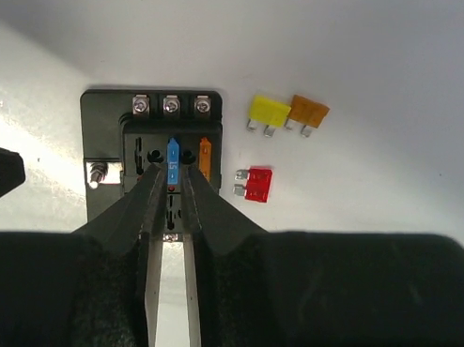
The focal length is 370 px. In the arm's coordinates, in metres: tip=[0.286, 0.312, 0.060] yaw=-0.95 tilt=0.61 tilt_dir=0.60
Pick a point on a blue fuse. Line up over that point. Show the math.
Blue fuse: at (172, 147)
Where the gripper would land: (167, 154)
Gap right in the picture ≈ 0.002 m
Gap up in the picture ≈ 0.003 m
Picture right, in the arm's axes = (cos(yaw), sin(yaw)) = (cos(-0.95), sin(-0.95)) = (0.582, -0.813)
Picture up, in the arm's axes = (-sin(yaw), cos(yaw)) = (0.813, 0.582)
Move = gap right * picture right + gap up * picture up = 0.002 * (0.582, -0.813) + 0.003 * (0.813, 0.582) = (0.004, 0.000) m
Goal = tip + move = (0.286, 0.312) + (0.004, 0.000) = (0.290, 0.312) m
Distance to move = sqrt(0.004^2 + 0.000^2) = 0.004 m
Lined up already (within 0.02 m)? 0.004 < 0.02, so yes
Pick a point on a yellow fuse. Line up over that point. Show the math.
Yellow fuse: at (270, 113)
Where the gripper would land: (167, 154)
Gap right in the picture ≈ 0.051 m
Gap up in the picture ≈ 0.014 m
Picture right, in the arm's axes = (cos(yaw), sin(yaw)) = (cos(-0.95), sin(-0.95)) = (0.582, -0.813)
Picture up, in the arm's axes = (-sin(yaw), cos(yaw)) = (0.813, 0.582)
Move = gap right * picture right + gap up * picture up = 0.051 * (0.582, -0.813) + 0.014 * (0.813, 0.582) = (0.041, -0.033) m
Goal = tip + move = (0.286, 0.312) + (0.041, -0.033) = (0.327, 0.279) m
Distance to move = sqrt(0.041^2 + (-0.033)^2) = 0.053 m
Lined up already (within 0.02 m)? 0.053 >= 0.02, so no
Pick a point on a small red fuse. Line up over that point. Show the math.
Small red fuse: at (257, 176)
Where the gripper would land: (167, 154)
Gap right in the picture ≈ 0.047 m
Gap up in the picture ≈ -0.022 m
Picture right, in the arm's axes = (cos(yaw), sin(yaw)) = (cos(-0.95), sin(-0.95)) = (0.582, -0.813)
Picture up, in the arm's axes = (-sin(yaw), cos(yaw)) = (0.813, 0.582)
Move = gap right * picture right + gap up * picture up = 0.047 * (0.582, -0.813) + (-0.022) * (0.813, 0.582) = (0.009, -0.051) m
Goal = tip + move = (0.286, 0.312) + (0.009, -0.051) = (0.295, 0.261) m
Distance to move = sqrt(0.009^2 + (-0.051)^2) = 0.052 m
Lined up already (within 0.02 m)? 0.052 >= 0.02, so no
